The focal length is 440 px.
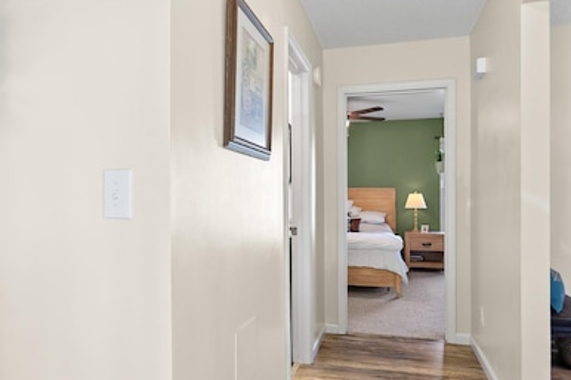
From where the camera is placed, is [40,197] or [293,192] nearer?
[40,197]

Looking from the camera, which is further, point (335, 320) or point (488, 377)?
point (335, 320)

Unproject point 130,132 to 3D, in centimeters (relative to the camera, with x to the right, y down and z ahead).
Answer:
(-41, -15, 117)

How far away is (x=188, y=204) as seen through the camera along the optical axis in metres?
1.23

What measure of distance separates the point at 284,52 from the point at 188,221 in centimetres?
140

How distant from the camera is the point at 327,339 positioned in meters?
3.53

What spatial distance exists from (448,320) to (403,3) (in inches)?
93.4

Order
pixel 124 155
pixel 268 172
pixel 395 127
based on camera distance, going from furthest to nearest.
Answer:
pixel 395 127 > pixel 268 172 > pixel 124 155

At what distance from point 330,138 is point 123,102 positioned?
2648 millimetres

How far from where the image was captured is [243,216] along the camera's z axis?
170 centimetres

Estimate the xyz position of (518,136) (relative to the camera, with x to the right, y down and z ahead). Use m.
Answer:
(1.11, -0.25, 2.16)

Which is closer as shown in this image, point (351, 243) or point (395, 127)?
point (351, 243)

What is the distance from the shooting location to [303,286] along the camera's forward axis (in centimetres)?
303

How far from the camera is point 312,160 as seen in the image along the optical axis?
3.15 metres

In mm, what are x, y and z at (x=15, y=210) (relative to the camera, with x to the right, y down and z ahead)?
(-789, 61, 1271)

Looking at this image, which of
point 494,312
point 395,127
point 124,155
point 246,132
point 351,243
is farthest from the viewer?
point 395,127

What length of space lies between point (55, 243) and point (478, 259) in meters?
2.81

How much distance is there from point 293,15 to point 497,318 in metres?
2.13

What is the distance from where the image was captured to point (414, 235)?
6.56 meters

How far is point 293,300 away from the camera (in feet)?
9.95

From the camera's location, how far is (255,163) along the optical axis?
1862 mm

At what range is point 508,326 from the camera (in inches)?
93.1

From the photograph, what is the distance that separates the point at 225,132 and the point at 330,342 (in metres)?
2.45
